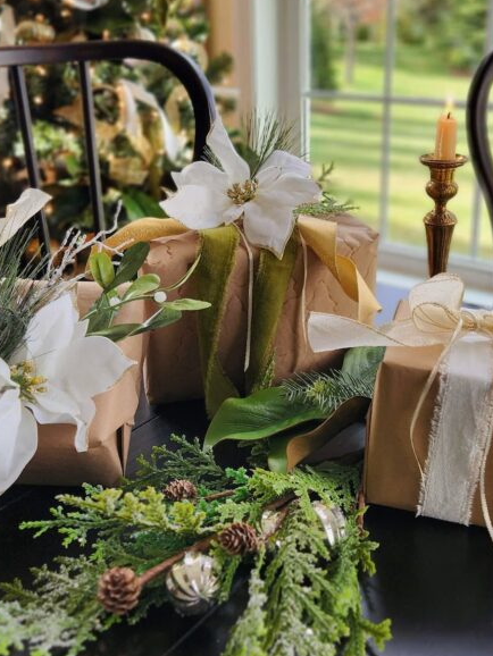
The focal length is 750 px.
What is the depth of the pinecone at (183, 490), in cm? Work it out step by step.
Endpoints: (163, 490), (197, 490)
True size ≈ 2.6 cm
Apparent size = 197 - 163 = 34 px
Depth = focal length * true size / apparent size = 750 * 2.6 / 34 = 57.4 cm
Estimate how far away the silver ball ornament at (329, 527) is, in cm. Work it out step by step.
Endpoints: (314, 501), (333, 547)
True size ≈ 3.5 cm
Apparent size = sqrt((333 - 314)^2 + (547 - 501)^2) = 50 px
Depth = focal length * true size / apparent size = 750 * 3.5 / 50 = 52.5 cm
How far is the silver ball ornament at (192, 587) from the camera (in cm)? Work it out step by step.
Endpoints: (189, 553), (189, 614)
True size ≈ 4.0 cm
Apparent size = 614 - 553 = 61 px
Depth = focal length * true size / apparent size = 750 * 4.0 / 61 = 49.2 cm
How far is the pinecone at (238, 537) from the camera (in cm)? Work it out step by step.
Endpoints: (216, 538), (260, 538)
True size ≈ 3.0 cm
Apparent size = 260 - 216 = 44 px
Depth = focal length * true size / apparent size = 750 * 3.0 / 44 = 51.1 cm
